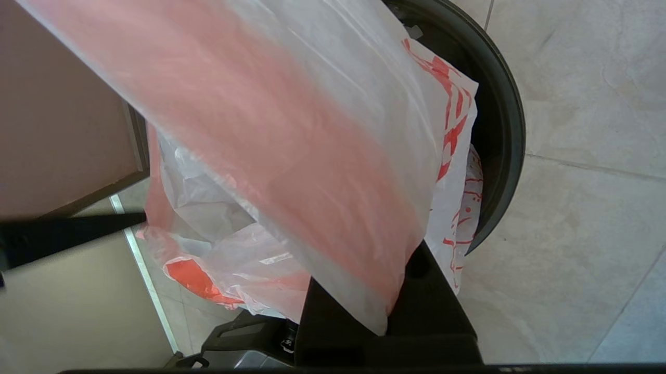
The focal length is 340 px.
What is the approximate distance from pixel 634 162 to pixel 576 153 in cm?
6.9

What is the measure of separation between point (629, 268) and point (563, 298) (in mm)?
106

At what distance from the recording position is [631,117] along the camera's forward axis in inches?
16.92

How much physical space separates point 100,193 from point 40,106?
0.618 ft

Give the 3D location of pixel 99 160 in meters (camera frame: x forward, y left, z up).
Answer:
(0.639, 0.447, 0.048)

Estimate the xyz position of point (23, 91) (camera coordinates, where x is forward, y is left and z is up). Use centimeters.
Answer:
(50.7, 46.9, 14.4)

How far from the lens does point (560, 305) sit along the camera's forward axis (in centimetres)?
56.8

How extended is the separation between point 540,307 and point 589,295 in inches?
3.00

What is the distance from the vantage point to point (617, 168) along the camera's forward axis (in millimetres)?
459

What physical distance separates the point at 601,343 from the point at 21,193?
0.992 metres

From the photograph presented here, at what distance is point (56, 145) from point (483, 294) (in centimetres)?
79.2

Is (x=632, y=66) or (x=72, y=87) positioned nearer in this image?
(x=632, y=66)

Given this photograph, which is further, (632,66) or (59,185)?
(59,185)

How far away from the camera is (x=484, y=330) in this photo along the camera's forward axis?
0.639 meters

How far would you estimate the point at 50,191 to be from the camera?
1.871ft

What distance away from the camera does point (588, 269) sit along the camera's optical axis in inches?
20.81

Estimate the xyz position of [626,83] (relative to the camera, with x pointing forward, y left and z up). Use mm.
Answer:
(418, -370, 129)

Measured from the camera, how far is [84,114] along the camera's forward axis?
596 millimetres

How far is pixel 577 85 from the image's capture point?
17.17 inches

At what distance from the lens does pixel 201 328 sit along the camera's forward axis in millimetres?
1027
